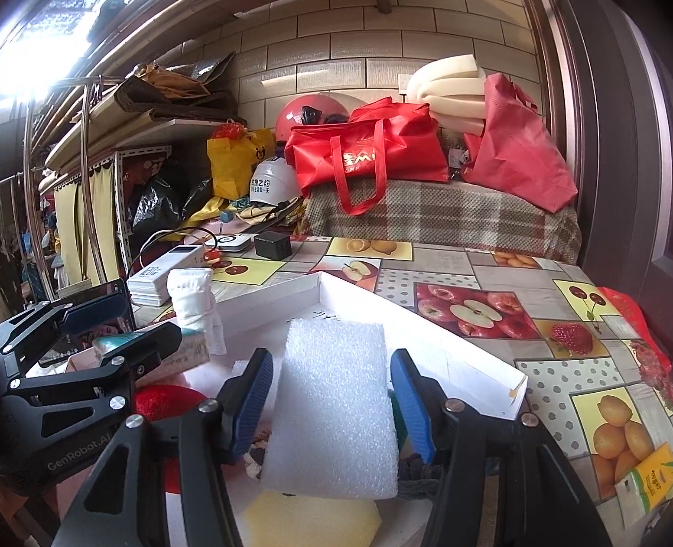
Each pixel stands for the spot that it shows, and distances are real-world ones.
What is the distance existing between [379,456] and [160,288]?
0.360 meters

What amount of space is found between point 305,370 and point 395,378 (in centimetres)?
3.9

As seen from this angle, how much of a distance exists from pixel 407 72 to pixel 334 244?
760 mm

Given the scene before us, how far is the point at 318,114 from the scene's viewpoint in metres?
0.693

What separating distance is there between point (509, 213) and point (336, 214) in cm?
43.5

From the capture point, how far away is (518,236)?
52.2 cm

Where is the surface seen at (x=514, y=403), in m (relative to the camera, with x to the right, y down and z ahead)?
(0.124, 0.088, 0.139)

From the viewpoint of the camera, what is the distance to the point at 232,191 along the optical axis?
837 mm

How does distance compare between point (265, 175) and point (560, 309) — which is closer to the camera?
point (560, 309)

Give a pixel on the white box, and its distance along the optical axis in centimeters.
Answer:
(443,337), 20.4 centimeters

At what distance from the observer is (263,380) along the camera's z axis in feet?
0.321

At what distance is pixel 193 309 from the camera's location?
20.6cm

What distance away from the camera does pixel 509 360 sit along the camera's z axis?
21.9 centimetres

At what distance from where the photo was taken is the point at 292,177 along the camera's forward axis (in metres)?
0.785

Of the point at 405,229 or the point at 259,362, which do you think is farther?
the point at 405,229

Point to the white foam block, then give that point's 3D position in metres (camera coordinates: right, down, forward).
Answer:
[334, 407], at (-0.001, 0.053, 0.097)

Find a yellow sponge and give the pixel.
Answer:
(313, 526)

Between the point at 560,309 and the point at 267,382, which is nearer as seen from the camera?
the point at 267,382

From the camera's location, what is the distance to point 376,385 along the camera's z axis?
10.5 centimetres

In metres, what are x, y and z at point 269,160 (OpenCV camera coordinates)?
(-0.215, -0.367, 0.794)
